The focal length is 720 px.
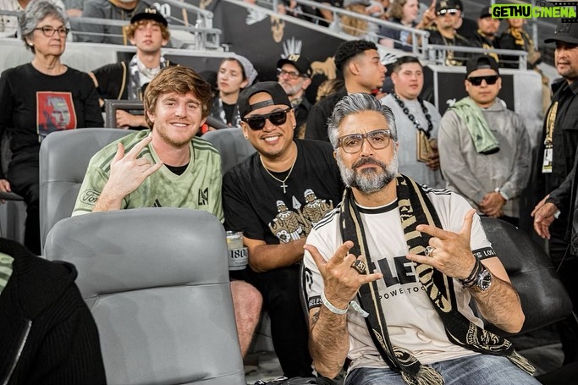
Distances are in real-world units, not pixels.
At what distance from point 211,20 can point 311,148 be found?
3.05 meters

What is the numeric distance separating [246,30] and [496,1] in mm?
2952

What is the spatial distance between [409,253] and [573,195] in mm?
1417

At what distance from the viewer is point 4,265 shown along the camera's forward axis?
139cm

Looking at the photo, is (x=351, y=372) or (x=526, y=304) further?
(x=526, y=304)

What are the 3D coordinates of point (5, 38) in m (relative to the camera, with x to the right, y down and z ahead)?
(-1.93, -1.05, 4.88)

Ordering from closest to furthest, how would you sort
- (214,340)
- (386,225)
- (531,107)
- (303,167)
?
(214,340) → (386,225) → (303,167) → (531,107)

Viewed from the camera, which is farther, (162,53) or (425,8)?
(425,8)

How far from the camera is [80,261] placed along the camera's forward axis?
1.90 meters

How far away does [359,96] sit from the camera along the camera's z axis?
247 cm

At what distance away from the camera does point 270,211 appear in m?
3.01

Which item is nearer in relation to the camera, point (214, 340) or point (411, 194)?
point (214, 340)

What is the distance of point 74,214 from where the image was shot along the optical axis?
264 cm

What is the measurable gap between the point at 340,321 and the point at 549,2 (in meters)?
5.50

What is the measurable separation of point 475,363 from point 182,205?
1.31 metres

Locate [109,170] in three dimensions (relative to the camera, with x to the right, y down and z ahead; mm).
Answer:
(-696, -85, 2781)

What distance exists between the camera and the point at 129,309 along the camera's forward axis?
6.39 feet

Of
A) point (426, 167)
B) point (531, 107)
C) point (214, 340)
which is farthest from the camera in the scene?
point (531, 107)

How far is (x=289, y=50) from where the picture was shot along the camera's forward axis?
245 inches

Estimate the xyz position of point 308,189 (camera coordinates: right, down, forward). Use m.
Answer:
(0.08, -0.01, 3.04)

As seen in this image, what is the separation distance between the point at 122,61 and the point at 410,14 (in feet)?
11.1

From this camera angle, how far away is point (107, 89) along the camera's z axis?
4320 millimetres

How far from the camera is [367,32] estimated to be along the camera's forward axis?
6.76 meters
